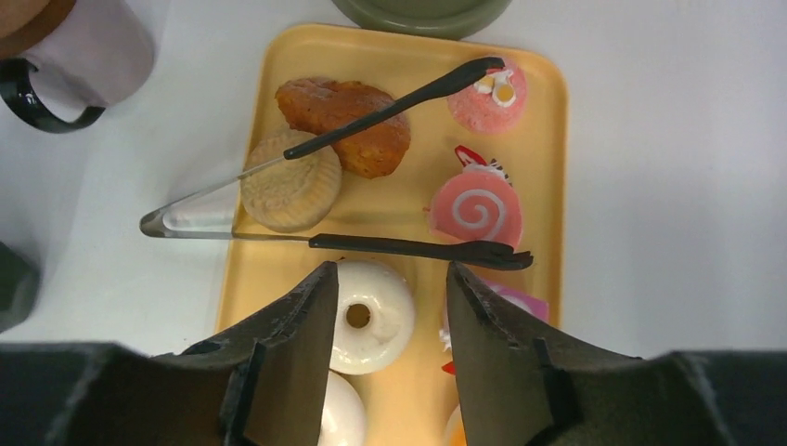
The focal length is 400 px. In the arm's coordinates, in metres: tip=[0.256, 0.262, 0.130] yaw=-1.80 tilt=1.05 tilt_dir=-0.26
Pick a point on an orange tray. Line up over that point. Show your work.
Orange tray: at (392, 60)
Going straight down, the gripper lands at: (386, 275)
Offset right in the image ≈ 0.004 m
Offset up in the image ≈ 0.161 m
Image right, in the arm's axes = (cos(yaw), sin(yaw)) = (cos(-1.80), sin(-1.80)) = (-0.227, -0.974)
Image up, in the arm's axes = (-sin(yaw), cos(yaw)) = (0.974, -0.227)
Move = offset right × image right + offset up × image up = 0.004 × (-0.227, -0.974) + 0.161 × (0.974, -0.227) = (0.156, -0.040) m
Target = tip + move = (0.256, 0.262) + (0.156, -0.040) = (0.412, 0.222) m
Length of the move = √(0.156² + (-0.040)²) = 0.161 m
Lined up to begin with (within 0.02 m)? 0.161 ≥ 0.02, so no
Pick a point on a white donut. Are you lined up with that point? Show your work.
White donut: at (369, 346)
Going straight down, the gripper lands at: (386, 275)
Offset right in the image ≈ -0.010 m
Offset up in the image ≈ -0.041 m
Image right, in the arm's axes = (cos(yaw), sin(yaw)) = (cos(-1.80), sin(-1.80)) = (-0.227, -0.974)
Image up, in the arm's axes = (-sin(yaw), cos(yaw)) = (0.974, -0.227)
Move = offset right × image right + offset up × image up = -0.010 × (-0.227, -0.974) + (-0.041) × (0.974, -0.227) = (-0.038, 0.019) m
Target = tip + move = (0.256, 0.262) + (-0.038, 0.019) = (0.218, 0.281) m
Length of the move = √((-0.038)² + 0.019²) = 0.042 m
Lined up (within 0.02 m)? 0.042 ≥ 0.02, so no
